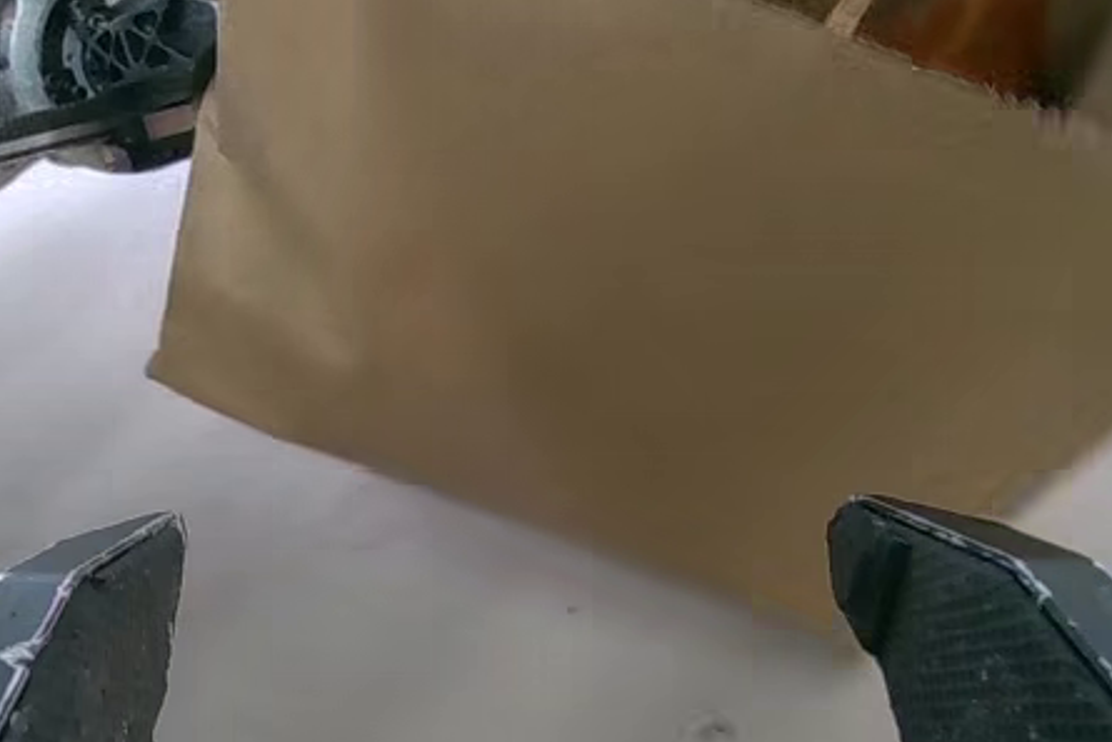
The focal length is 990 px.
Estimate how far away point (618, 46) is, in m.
0.15
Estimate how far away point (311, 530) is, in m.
0.31
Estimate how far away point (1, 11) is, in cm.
32.1
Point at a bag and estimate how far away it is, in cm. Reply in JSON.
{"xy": [463, 93], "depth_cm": 17.2}
